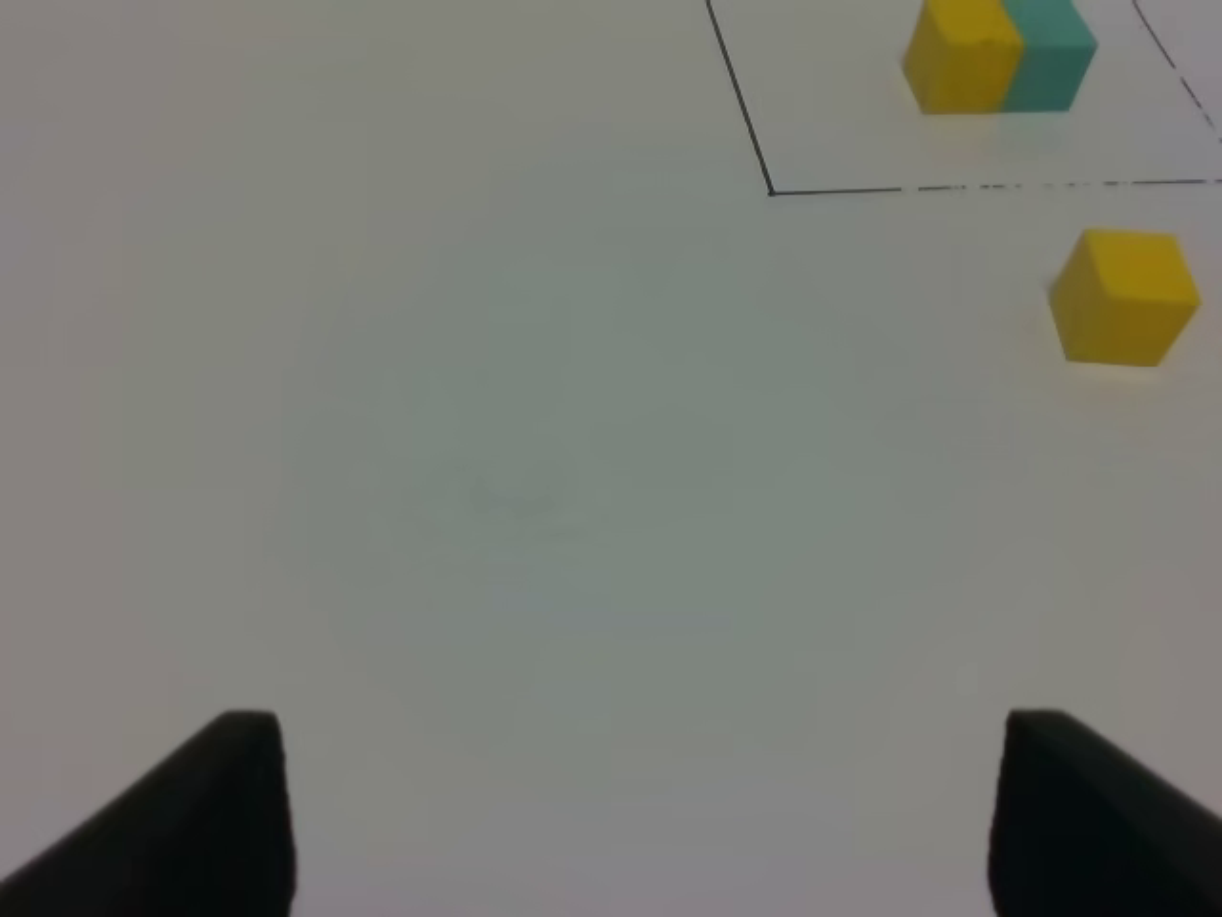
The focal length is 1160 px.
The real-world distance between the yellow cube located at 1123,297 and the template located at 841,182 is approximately 145 mm.
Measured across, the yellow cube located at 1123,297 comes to 61 mm.
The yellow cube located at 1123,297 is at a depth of 467 mm.
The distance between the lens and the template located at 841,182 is 555 mm.
